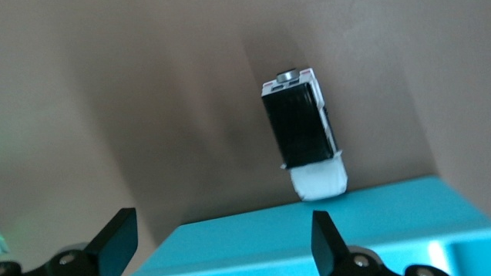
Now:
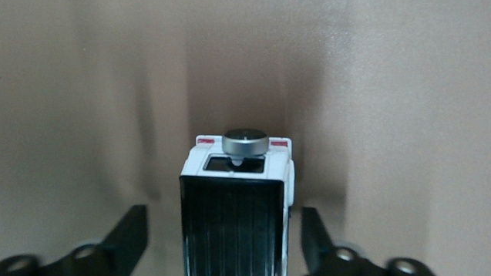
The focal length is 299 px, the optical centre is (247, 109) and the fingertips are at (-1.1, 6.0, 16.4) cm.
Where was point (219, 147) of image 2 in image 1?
[275, 83]
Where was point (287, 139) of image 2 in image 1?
[309, 69]
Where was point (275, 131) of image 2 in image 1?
[302, 68]
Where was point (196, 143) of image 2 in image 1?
[263, 87]
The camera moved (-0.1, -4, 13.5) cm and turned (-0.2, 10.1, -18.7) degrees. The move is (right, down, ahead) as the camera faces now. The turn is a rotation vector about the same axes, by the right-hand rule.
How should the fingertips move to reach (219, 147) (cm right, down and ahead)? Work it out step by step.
Same point in image 1: (275, 83)
Lens distortion: small
With the camera's turn undone = (275, 83) rotated by (0.2, -10.1, 18.7) degrees = (230, 84)
Parallax in y = 84 - 147 = -63 px
Pixels from centre = 84 - 109 = -25 px
Depth = (focal length · move down - pixels from centre · move ahead) / parallax = (299 · (-4) - (-25) · 13.5) / (-63) = (-1196 - (-337.5)) / (-63) = -858.5 / (-63) = 13.6 cm
Right of the camera = (x - centre x) · depth / focal length = (219 - 247) · 13.6 / 299 = -1.3 cm
Down from the camera = (y - centre y) · depth / focal length = (147 - 109) · 13.6 / 299 = 1.7 cm
Offset = (right, down, depth) - fingertips = (-1.3, 1.7, 13.6) - (-1.1, 6.0, 16.4) = (-0.2, -4.3, -2.8) cm
If I closed now, would that point be between the fingertips? no
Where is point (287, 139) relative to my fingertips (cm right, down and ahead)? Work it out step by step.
Same point in image 1: (309, 69)
Lens distortion: small
With the camera's turn undone = (309, 69) rotated by (0.2, -10.1, 18.7) degrees = (266, 82)
Parallax in y = 82 - 139 = -57 px
Pixels from centre = 82 - 109 = -27 px
Depth = (focal length · move down - pixels from centre · move ahead) / parallax = (299 · (-4) - (-27) · 13.5) / (-57) = (-1196 - (-364.5)) / (-57) = -831.5 / (-57) = 14.6 cm
Right of the camera = (x - centre x) · depth / focal length = (287 - 247) · 14.6 / 299 = 2.0 cm
Down from the camera = (y - centre y) · depth / focal length = (139 - 109) · 14.6 / 299 = 1.5 cm
Offset = (right, down, depth) - fingertips = (2.0, 1.5, 14.6) - (-1.1, 6.0, 16.4) = (3.1, -4.5, -1.8) cm
If I closed now, would that point be between the fingertips? no
